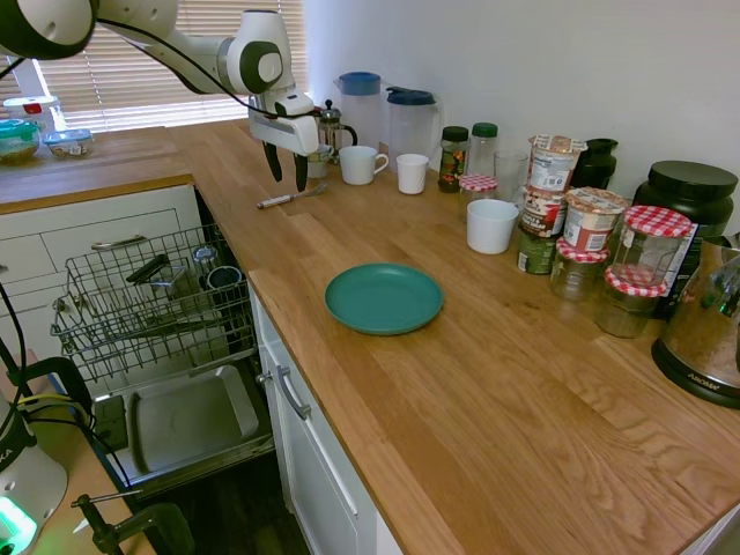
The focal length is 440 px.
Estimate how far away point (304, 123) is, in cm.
87.3
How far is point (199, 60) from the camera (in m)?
0.774
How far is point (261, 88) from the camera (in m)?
0.790
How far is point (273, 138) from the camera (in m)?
0.953
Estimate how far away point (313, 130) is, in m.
0.889
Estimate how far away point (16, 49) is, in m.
0.421
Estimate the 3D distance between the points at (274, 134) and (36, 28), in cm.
55.1
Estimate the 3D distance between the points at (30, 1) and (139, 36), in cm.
20.4
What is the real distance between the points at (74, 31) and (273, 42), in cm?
43.3
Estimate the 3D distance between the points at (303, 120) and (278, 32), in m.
0.156
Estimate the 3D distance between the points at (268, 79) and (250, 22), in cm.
10.0
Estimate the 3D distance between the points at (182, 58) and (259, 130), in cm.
23.4
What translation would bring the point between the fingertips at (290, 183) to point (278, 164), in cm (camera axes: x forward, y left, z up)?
0.2, 3.0, 4.3
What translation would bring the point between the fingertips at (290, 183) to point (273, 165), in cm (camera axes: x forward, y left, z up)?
-0.2, 4.0, 3.9
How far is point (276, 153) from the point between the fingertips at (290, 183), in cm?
7.3
